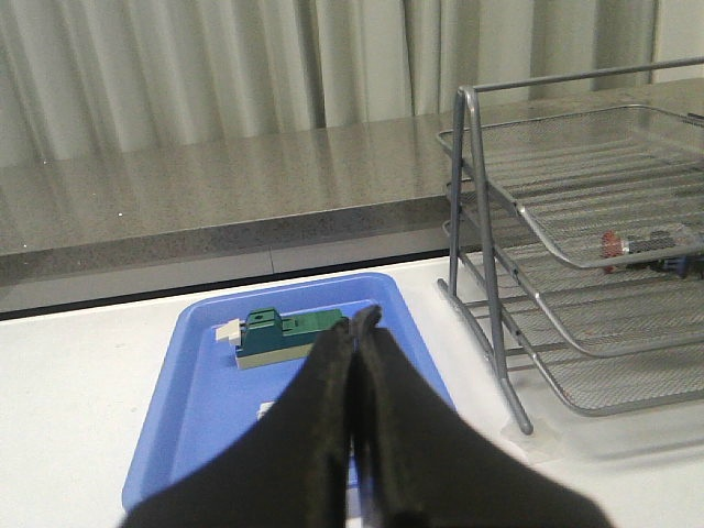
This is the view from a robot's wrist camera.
point (420, 70) or point (217, 406) farther away - Point (420, 70)
point (537, 70) z-depth - 1288 mm
point (156, 28) behind point (670, 360) (depth) - 676 mm
point (97, 66) camera depth - 1183 mm
point (272, 23) depth from viewpoint - 1203 mm
